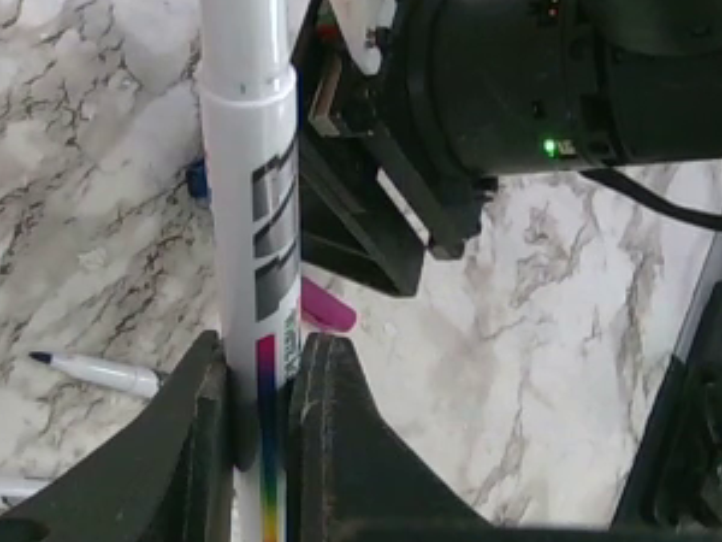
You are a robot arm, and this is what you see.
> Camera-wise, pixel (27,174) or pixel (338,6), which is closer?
pixel (338,6)
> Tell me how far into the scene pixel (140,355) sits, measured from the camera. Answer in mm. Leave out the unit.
327
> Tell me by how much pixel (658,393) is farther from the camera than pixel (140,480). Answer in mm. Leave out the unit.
456
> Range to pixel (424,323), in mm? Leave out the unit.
428
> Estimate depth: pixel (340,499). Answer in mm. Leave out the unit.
84
